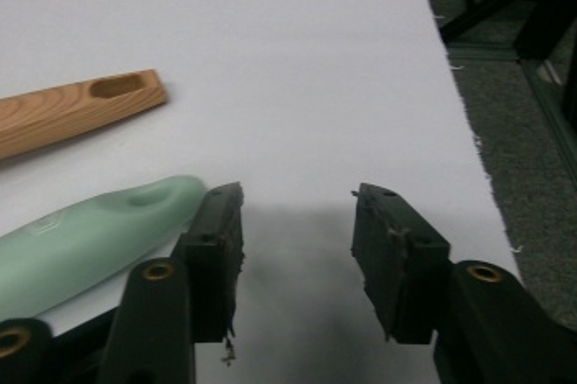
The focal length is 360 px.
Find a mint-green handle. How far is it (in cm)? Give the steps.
Position in the image: (48, 259)
Opposite edges: (31, 222), (69, 297)
Size in pixels = √((69 − 31)² + (297 − 222)²) = 84 px
True size ≈ 2.7 cm
Depth = focal length × true size ÷ size in pixels = 360 × 2.7 ÷ 84 = 11.6 cm
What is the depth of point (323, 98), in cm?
16.7
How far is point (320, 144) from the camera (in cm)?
15.2
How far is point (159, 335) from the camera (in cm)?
5.5
